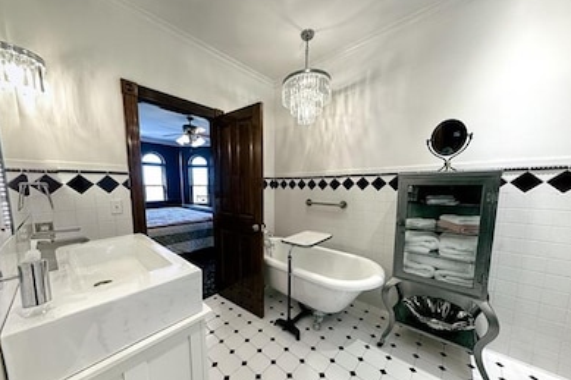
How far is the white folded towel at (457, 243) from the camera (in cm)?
159.8
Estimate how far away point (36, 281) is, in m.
0.70
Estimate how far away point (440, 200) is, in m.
1.63
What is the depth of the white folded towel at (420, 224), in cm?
170.7
